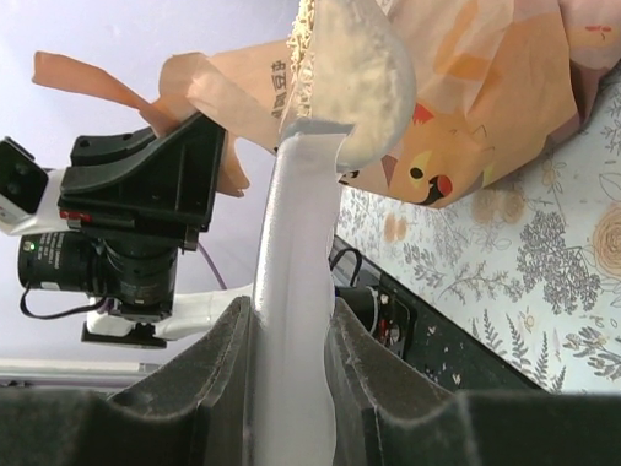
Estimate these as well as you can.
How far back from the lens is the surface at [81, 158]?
The surface at [81, 158] sits 32.6 centimetres from the camera.
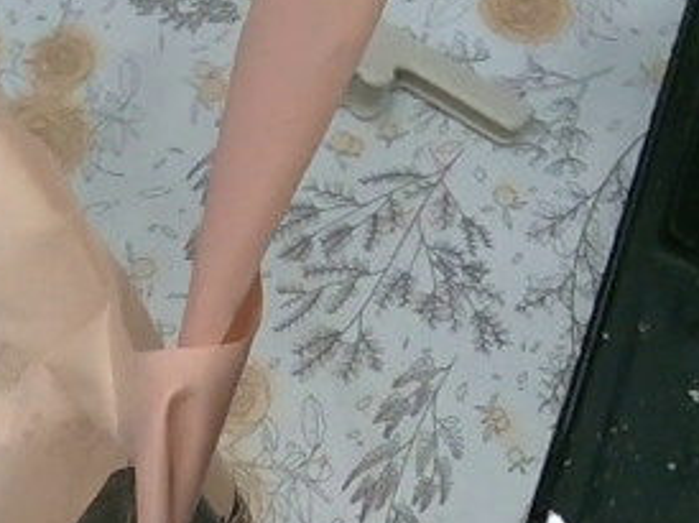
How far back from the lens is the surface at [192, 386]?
The surface at [192, 386] sits 11.0 centimetres from the camera.
